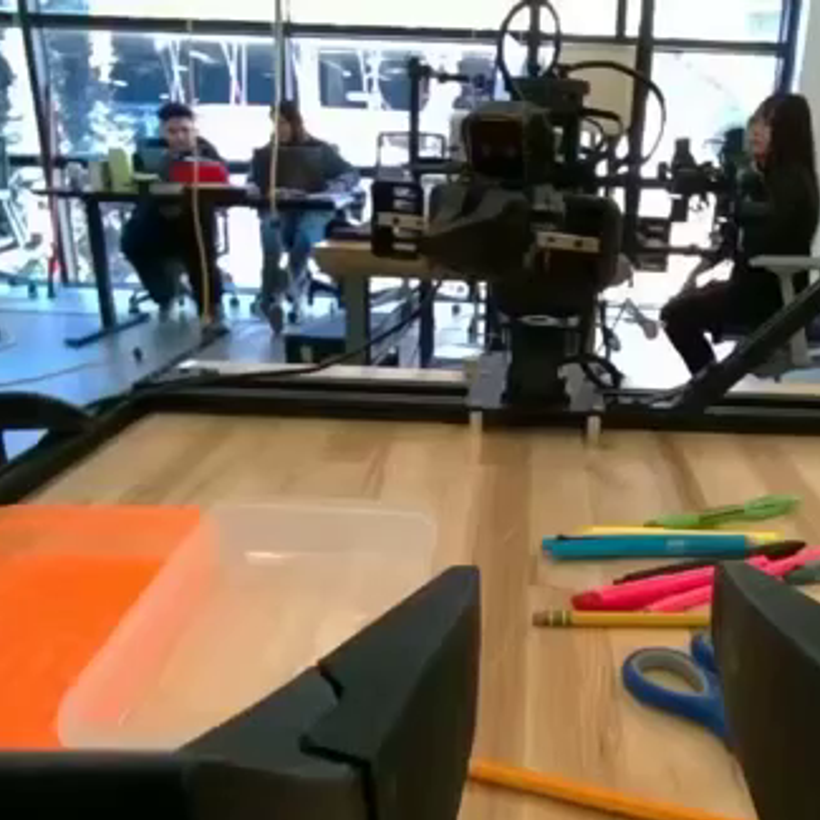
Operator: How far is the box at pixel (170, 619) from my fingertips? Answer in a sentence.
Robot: The gap between the jaw tips and the box at pixel (170, 619) is about 14.0 inches.
